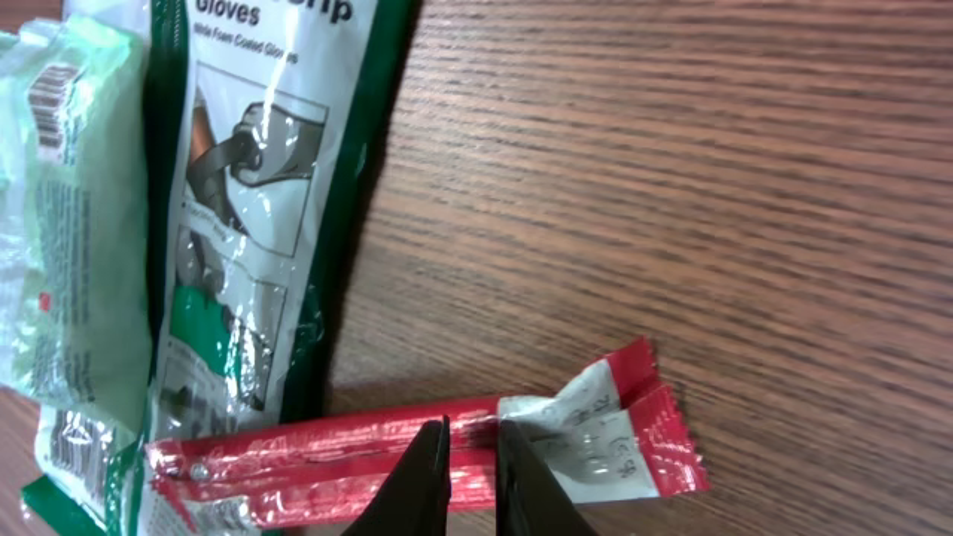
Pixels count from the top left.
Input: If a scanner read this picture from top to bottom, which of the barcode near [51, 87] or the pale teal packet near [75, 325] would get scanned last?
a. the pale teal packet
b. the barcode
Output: a
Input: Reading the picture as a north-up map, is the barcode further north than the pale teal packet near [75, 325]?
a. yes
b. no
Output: a
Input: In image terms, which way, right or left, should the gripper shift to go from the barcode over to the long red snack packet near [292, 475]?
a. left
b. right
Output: b
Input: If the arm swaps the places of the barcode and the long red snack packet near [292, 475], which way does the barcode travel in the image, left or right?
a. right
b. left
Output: a
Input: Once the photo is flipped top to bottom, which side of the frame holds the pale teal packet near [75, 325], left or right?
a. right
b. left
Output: b
